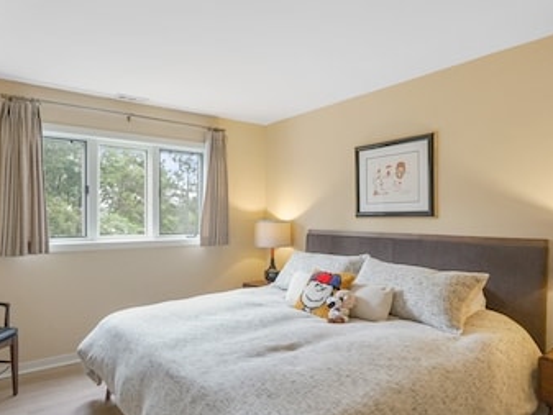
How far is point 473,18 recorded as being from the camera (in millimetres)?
2391

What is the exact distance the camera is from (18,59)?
105 inches

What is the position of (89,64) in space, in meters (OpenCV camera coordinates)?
(-1.37, -1.03, 2.78)

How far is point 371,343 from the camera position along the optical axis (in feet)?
6.66

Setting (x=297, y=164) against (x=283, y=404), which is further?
(x=297, y=164)

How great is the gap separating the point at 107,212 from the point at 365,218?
2405mm

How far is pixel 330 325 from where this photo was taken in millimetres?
2399

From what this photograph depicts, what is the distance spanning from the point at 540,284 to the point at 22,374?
3.81m

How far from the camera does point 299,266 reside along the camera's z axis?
339 cm

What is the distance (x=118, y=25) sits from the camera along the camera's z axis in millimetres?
2263

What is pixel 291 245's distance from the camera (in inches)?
170

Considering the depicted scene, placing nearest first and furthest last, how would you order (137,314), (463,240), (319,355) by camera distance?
(319,355)
(137,314)
(463,240)

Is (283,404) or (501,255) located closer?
(283,404)

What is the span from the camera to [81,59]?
270cm

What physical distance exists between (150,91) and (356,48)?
176cm

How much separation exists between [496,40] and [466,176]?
0.88m

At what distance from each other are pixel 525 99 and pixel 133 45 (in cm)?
254

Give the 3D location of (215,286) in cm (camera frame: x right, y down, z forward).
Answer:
(-69, 88, 421)

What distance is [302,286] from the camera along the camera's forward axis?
2.95 metres

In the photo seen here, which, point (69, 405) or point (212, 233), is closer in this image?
point (69, 405)

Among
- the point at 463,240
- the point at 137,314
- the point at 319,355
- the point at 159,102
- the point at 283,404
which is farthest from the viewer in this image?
the point at 159,102

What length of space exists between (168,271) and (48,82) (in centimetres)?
200

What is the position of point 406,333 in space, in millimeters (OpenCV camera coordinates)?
(703, 708, 2212)
